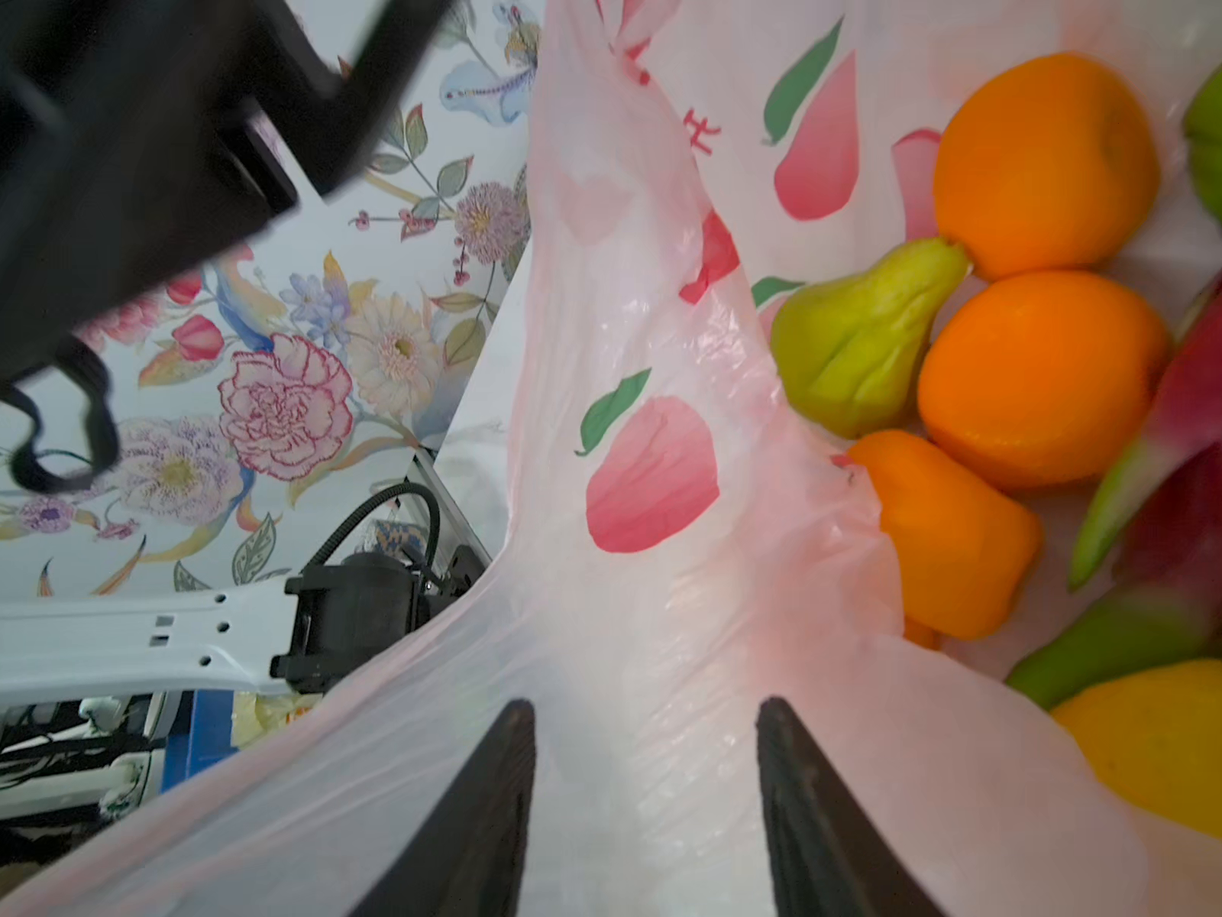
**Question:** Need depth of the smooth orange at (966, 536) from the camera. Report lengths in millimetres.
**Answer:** approx. 166 mm

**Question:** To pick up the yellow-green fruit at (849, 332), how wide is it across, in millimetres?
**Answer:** approx. 58 mm

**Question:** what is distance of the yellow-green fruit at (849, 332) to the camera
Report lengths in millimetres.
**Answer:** approx. 207 mm

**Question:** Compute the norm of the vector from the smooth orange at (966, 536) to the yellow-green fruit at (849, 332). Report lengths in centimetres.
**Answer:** approx. 8.4 cm

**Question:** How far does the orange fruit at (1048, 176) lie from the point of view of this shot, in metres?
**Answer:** approx. 0.174 m

